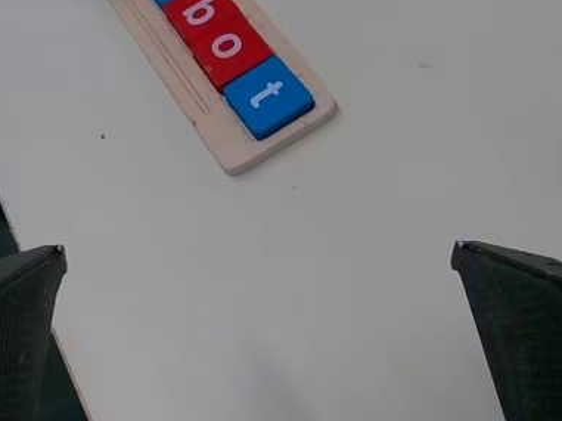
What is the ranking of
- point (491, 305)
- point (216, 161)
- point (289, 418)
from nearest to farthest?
1. point (491, 305)
2. point (289, 418)
3. point (216, 161)

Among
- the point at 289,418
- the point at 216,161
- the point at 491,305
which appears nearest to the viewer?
the point at 491,305

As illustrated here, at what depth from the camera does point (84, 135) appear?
281 mm

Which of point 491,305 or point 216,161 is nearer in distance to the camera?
point 491,305

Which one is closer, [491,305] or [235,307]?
[491,305]

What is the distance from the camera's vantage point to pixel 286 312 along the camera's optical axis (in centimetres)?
23.9

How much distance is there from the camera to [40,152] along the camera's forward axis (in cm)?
27.9

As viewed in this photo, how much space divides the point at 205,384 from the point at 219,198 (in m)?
0.08

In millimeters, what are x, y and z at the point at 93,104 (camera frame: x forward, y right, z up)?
(287, -95, 55)

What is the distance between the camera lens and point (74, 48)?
301 millimetres

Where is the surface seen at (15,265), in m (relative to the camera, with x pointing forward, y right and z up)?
(0.085, -0.041, -0.008)

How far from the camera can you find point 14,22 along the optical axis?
312 mm

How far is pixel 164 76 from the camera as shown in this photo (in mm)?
288

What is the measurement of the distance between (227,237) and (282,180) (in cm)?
3.5

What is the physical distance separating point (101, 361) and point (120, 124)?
116mm

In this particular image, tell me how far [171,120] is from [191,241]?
0.06 m

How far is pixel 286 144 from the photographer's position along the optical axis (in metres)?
0.27

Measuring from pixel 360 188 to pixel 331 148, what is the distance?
24mm

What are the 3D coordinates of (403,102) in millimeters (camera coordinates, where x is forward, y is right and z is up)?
(274, 55, 49)

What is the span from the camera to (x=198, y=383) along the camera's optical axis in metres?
0.23

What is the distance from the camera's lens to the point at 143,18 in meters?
0.30

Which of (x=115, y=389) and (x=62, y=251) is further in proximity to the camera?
(x=115, y=389)

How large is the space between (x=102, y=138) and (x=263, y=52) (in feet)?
0.29
